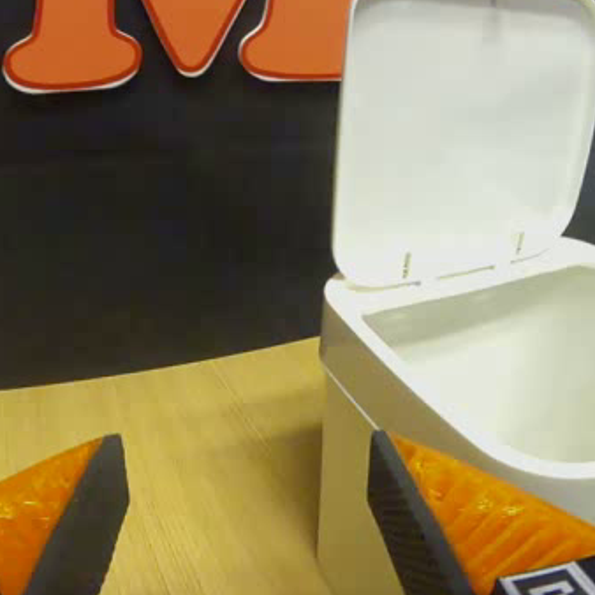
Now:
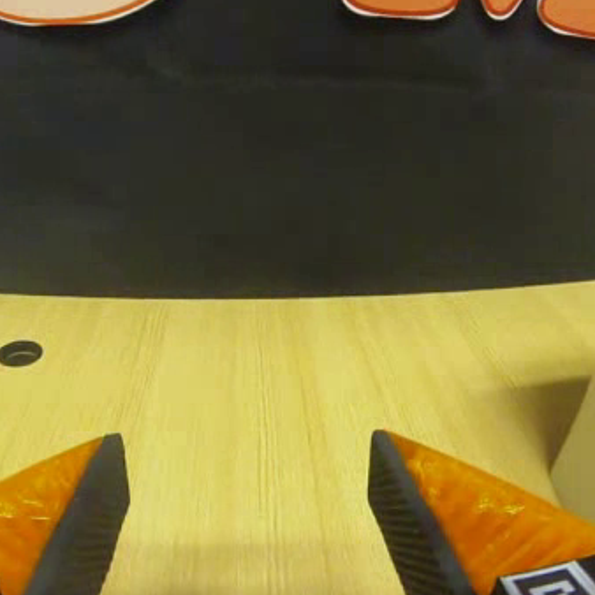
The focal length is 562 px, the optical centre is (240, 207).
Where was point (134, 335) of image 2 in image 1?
out of view
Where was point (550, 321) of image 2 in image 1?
[302, 377]
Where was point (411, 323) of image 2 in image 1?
[156, 400]
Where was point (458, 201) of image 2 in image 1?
[176, 273]
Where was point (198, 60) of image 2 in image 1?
out of view
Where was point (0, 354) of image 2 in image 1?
out of view
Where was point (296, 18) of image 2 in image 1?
out of view
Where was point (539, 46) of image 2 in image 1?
[249, 99]
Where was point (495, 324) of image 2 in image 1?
[250, 392]
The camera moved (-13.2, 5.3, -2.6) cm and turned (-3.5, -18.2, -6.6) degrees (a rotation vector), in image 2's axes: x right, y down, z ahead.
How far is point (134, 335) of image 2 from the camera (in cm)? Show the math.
In image 1: out of view, so can't triangulate
Depth by eye ~ 63.5 cm
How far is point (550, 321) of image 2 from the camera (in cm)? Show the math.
In image 1: (302, 377)
Lens distortion: too large to triangulate
Depth by eye ~ 62.0 cm
